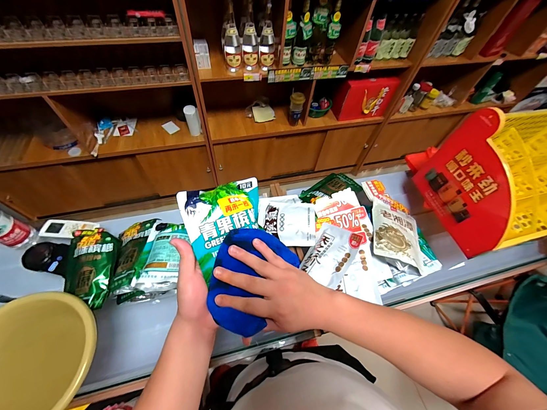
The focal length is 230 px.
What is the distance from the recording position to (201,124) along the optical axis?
125.6cm

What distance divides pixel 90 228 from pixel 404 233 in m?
0.861

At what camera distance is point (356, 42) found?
111.7cm

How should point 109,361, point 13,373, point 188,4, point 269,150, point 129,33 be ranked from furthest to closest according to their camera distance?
point 269,150 > point 188,4 > point 129,33 > point 109,361 > point 13,373

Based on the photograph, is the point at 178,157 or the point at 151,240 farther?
the point at 178,157

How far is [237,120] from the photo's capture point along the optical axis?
1.433 metres

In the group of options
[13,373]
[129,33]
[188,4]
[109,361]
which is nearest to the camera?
[13,373]

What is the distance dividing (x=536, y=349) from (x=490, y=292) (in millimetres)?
586

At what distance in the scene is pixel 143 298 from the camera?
57.7 cm

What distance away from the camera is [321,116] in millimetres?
1559

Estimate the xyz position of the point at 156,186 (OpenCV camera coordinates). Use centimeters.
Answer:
(-78.6, -12.6, 154.5)

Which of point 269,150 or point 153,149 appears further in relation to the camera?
point 269,150

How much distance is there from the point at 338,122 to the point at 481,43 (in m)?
0.839

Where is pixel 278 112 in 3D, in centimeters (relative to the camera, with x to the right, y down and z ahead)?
(3.4, -59.9, 148.4)

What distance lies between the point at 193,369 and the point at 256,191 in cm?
26.6

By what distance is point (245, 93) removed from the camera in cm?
140.3

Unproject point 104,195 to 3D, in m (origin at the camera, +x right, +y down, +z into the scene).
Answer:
(-1.143, -0.063, 1.555)

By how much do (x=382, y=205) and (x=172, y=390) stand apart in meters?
0.664

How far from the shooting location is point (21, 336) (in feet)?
1.604

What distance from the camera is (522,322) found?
1.238m

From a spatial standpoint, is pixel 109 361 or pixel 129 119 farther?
pixel 129 119

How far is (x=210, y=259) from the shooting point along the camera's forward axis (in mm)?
331

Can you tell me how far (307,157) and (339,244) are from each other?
4.017 ft
